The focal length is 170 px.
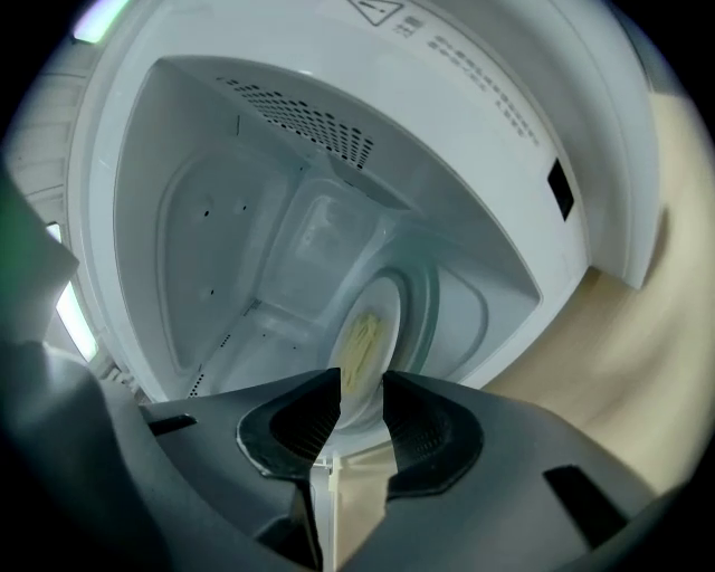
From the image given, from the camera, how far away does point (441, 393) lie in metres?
0.067

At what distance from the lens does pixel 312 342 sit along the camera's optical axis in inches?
13.36

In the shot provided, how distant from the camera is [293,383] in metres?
0.072

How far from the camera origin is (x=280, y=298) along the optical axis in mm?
342

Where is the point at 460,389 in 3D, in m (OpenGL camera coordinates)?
(0.050, -0.051, -0.068)

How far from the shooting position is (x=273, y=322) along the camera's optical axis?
327mm

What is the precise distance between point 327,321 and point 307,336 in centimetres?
5.5

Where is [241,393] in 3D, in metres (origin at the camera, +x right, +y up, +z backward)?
(-0.050, -0.046, -0.056)

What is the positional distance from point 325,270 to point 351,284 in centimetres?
5.7

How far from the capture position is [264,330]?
0.305 m

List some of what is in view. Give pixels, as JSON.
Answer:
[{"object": "microwave", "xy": [225, 236]}, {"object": "food", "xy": [360, 341]}]

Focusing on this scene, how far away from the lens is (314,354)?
31.7cm

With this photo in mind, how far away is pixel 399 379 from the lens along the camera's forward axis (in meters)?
0.091
